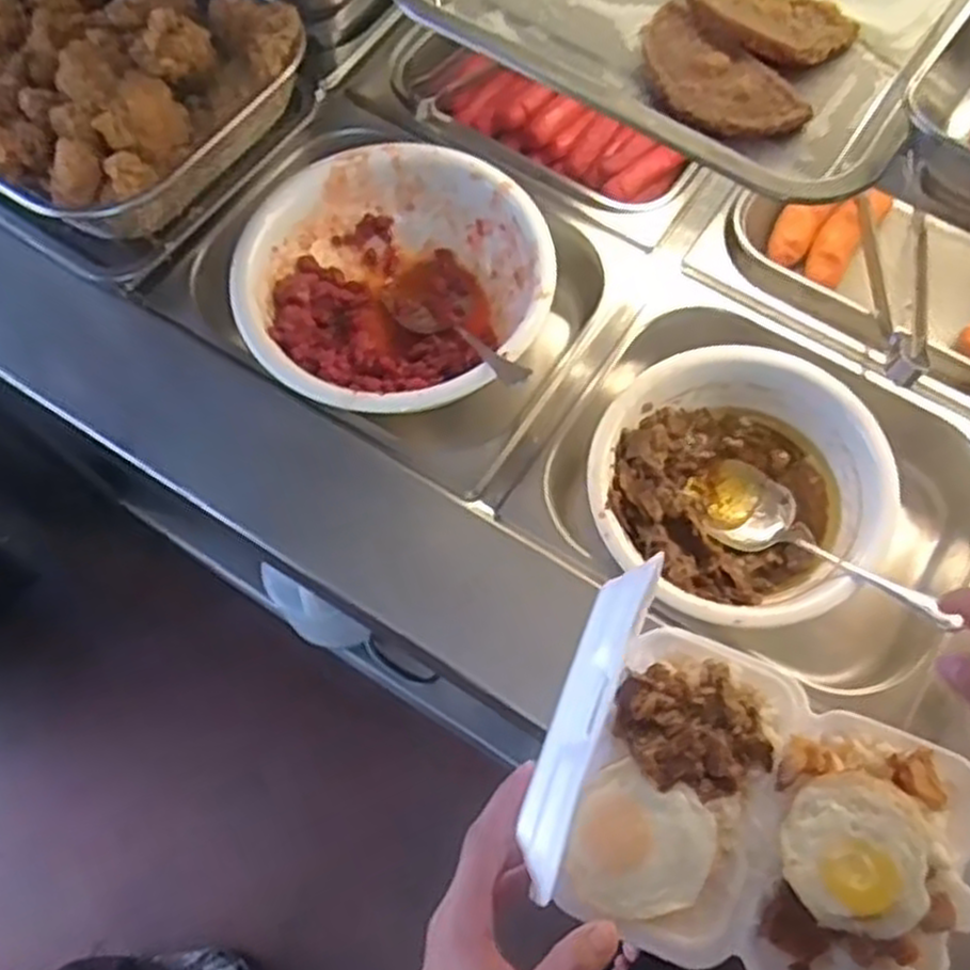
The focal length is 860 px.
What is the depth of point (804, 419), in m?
0.61
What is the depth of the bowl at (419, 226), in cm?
70.2
